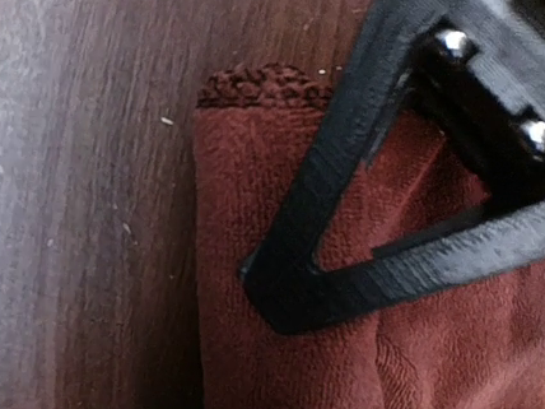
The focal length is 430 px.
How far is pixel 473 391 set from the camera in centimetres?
12.8

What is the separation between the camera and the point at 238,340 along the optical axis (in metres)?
0.092

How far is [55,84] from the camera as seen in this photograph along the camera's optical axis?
0.095 m

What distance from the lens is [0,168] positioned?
89 millimetres

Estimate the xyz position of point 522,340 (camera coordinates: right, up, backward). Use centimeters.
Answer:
(9.8, -5.0, -14.2)

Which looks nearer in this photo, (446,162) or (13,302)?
(13,302)

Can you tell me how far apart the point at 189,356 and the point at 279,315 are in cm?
3.6

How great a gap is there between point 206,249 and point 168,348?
0.103 ft

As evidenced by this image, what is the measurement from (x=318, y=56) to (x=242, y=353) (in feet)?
0.286

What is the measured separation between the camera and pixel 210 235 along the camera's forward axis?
0.096 m

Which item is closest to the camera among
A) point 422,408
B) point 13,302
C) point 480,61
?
point 480,61

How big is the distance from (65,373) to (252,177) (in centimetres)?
6.8

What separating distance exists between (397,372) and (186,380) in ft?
0.197

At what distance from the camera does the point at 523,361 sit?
5.61 inches

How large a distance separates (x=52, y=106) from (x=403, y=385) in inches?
4.78

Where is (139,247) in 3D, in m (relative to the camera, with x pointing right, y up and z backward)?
(-0.033, -0.011, -0.103)

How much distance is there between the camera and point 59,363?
9.4 cm

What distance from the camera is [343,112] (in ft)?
0.257

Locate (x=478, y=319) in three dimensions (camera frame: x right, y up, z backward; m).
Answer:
(0.071, -0.037, -0.132)

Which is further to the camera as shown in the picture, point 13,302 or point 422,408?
point 422,408

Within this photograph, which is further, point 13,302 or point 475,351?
point 475,351

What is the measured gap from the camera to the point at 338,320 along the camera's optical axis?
0.083 metres

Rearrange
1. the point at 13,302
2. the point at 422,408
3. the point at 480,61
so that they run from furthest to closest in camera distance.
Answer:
the point at 422,408
the point at 13,302
the point at 480,61
